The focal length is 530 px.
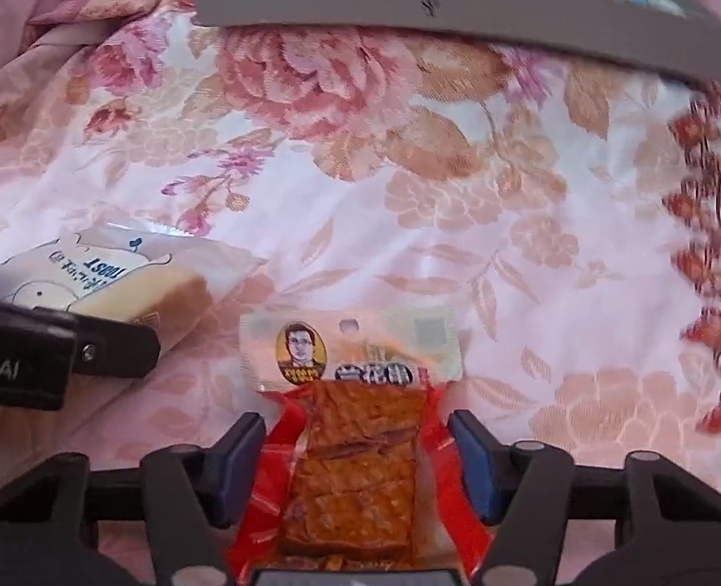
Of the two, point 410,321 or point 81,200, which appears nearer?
point 410,321

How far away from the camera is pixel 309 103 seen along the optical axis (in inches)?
12.48

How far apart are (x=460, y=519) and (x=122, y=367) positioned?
0.340 feet

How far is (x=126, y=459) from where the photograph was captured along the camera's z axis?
149mm

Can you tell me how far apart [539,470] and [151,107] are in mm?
357

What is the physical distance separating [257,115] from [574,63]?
0.646ft

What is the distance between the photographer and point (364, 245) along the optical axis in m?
0.23

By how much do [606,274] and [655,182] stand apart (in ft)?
0.28

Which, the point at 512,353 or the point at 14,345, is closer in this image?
the point at 14,345

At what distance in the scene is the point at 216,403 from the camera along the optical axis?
16.9 cm

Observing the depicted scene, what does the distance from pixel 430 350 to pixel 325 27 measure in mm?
237

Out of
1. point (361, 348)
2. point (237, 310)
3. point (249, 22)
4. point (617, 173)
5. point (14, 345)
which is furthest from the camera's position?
point (249, 22)

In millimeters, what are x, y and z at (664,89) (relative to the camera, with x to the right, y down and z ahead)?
(171, -115, 246)

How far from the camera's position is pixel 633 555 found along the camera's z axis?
0.184ft

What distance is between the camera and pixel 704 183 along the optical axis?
25.0cm

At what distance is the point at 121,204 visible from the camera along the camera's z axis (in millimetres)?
263

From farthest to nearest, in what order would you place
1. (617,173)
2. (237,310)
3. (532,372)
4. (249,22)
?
(249,22), (617,173), (237,310), (532,372)

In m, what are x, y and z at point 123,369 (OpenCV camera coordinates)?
(-0.070, 0.022, 0.144)

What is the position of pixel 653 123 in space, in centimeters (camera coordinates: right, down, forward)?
(16.4, -9.5, 25.2)

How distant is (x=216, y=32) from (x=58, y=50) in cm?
16.4

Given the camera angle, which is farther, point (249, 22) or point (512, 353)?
point (249, 22)

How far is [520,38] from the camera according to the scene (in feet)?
0.86

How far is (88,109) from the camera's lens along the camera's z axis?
1.133 ft
